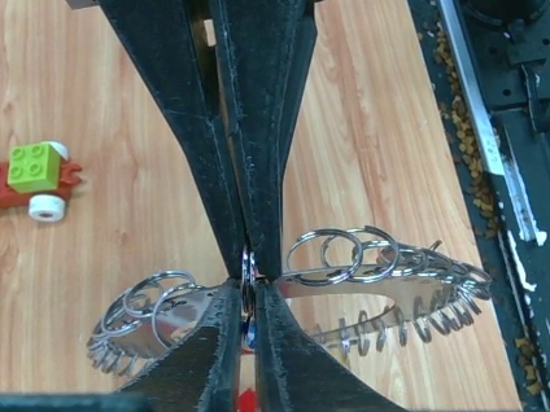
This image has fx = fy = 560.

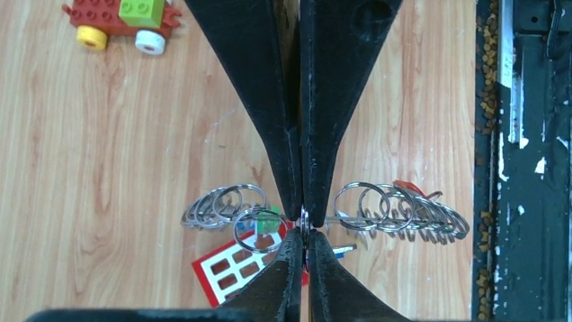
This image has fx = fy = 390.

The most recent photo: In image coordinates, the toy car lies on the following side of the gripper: left.
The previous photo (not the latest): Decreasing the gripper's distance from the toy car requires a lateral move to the left.
